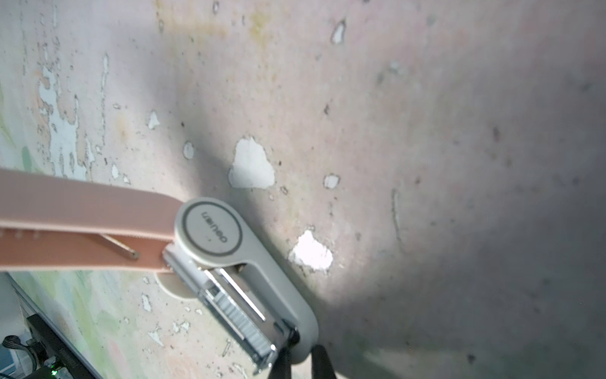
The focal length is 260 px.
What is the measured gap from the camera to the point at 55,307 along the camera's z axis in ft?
0.87

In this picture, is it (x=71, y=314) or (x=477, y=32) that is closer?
(x=477, y=32)

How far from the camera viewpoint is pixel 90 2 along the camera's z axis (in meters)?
0.12

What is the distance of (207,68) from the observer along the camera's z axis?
9.2cm

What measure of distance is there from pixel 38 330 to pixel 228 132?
39.0 centimetres

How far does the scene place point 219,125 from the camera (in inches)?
3.74

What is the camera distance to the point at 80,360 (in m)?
0.26

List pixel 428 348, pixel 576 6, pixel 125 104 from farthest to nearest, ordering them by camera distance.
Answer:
pixel 125 104 > pixel 428 348 > pixel 576 6

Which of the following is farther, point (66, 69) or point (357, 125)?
point (66, 69)

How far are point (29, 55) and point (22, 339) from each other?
39.7cm

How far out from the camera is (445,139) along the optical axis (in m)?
0.06

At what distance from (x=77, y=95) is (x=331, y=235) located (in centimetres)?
15.4

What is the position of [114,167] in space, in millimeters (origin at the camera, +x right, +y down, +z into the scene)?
(-101, -11, 137)

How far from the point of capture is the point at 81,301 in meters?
0.22

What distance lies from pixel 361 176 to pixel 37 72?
20.2 centimetres

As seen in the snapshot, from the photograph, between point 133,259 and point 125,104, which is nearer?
point 133,259

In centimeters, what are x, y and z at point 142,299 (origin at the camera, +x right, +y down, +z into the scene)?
(-10.3, 6.6, 15.7)

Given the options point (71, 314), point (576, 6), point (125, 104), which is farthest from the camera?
point (71, 314)

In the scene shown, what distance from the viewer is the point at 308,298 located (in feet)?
0.30

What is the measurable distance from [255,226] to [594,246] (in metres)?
0.09

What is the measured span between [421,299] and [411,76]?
55 mm

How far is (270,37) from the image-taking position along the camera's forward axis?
0.258ft

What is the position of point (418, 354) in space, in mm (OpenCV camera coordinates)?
(35, 47, 75)
